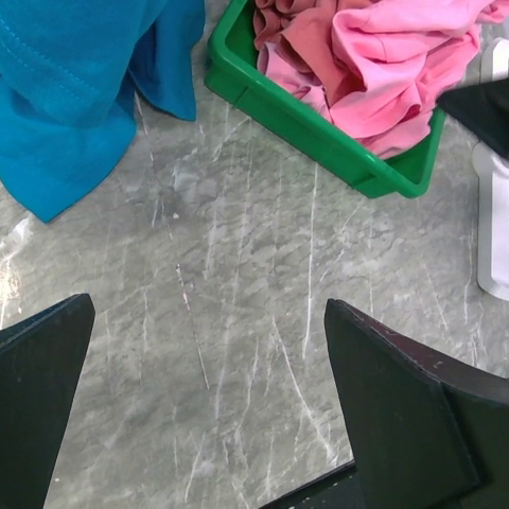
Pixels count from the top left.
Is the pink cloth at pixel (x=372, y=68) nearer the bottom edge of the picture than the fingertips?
No

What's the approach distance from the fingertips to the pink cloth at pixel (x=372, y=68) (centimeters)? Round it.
Roughly 29 centimeters

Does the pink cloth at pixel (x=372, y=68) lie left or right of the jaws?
Right

